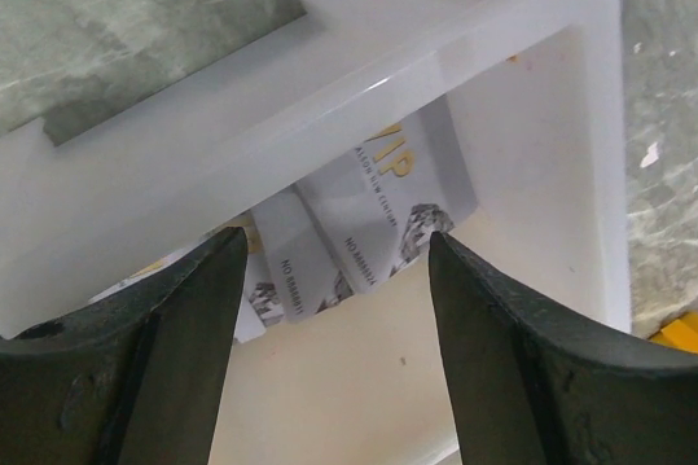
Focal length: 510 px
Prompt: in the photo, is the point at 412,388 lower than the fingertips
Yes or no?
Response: yes

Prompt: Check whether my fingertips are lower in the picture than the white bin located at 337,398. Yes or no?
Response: no

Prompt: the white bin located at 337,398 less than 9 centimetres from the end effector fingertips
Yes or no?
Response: yes

